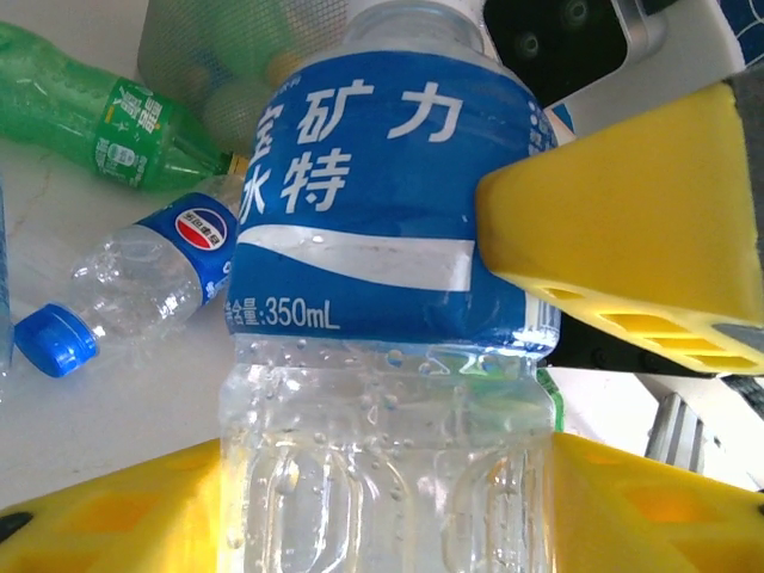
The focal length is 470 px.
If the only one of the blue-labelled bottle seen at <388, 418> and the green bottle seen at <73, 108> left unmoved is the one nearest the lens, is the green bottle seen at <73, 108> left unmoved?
no
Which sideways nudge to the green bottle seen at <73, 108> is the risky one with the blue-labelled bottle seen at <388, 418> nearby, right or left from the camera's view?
right
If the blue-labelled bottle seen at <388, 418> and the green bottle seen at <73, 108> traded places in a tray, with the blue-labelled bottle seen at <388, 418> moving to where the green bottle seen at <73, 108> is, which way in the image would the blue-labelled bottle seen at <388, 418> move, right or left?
left
